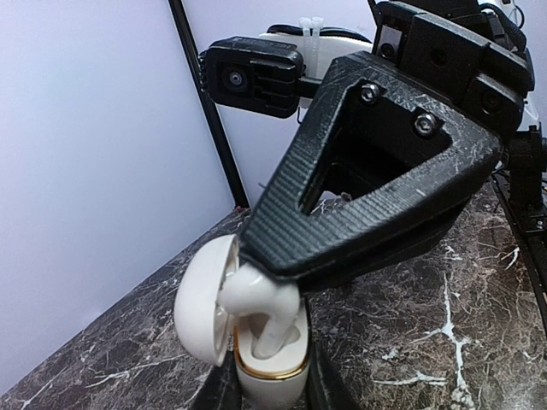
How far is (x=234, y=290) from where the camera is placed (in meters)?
0.07

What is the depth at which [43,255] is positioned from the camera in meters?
0.45

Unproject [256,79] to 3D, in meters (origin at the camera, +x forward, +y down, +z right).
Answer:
(0.132, -0.061, -0.005)

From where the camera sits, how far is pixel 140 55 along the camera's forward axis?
0.68 meters

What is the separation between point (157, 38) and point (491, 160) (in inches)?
35.26

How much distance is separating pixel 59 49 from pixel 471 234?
0.89 meters

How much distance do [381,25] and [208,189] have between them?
0.80 meters

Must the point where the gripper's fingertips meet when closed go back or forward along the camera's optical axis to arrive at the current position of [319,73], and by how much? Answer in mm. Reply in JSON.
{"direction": "forward", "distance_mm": 39}

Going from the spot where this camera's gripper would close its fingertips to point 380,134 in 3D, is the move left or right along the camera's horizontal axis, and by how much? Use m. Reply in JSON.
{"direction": "right", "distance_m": 0.036}

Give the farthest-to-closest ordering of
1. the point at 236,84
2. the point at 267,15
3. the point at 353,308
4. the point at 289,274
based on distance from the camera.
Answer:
the point at 267,15, the point at 353,308, the point at 236,84, the point at 289,274

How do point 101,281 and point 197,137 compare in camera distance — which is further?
point 197,137

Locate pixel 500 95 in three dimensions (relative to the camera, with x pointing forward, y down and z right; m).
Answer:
(0.064, -0.034, 0.071)

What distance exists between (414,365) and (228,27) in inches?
34.64

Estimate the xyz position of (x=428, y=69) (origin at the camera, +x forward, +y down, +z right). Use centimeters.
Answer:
(8.3, -4.7, 5.6)

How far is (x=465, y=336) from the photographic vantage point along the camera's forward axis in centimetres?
23.3

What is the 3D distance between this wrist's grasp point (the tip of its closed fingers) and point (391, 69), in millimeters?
113

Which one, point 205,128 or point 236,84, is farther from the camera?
point 205,128

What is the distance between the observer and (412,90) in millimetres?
83

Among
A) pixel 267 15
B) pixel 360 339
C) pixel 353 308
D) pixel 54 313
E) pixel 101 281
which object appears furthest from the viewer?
pixel 267 15

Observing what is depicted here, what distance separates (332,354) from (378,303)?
0.09m

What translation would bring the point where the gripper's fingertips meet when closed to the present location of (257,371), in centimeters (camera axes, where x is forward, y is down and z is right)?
(-2.5, -1.1, -0.5)

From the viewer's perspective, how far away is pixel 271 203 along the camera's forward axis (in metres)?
0.07

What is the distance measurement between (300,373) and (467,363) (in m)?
0.25

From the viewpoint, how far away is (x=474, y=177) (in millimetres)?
69

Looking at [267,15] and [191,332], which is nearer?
[191,332]

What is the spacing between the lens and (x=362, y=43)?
12.0cm

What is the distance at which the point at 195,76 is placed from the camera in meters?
0.84
